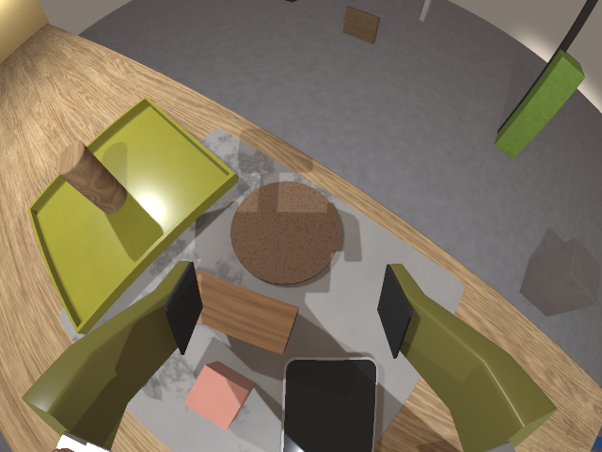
**Question:** camera to the cylinder at (x=90, y=178) distance pls
**Answer:** Roughly 19.7 centimeters.

**Question:** How far away does the phone at (x=329, y=404) sit from the point where this was shot?
**Answer:** Roughly 18.6 centimeters.

**Question:** what is distance of the tray at (x=150, y=207) to the camera
**Answer:** Roughly 25.3 centimeters.

**Question:** How far does pixel (x=187, y=149) lie from the point of view of this shot?
**Answer:** Roughly 28.1 centimeters.

**Question:** Which has the larger depth value, pixel (x=435, y=272) or the block at (x=245, y=314)?
**Answer:** Pixel (x=435, y=272).

**Question:** Depth to pixel (x=136, y=165), please.
**Answer:** Roughly 27.3 centimeters.

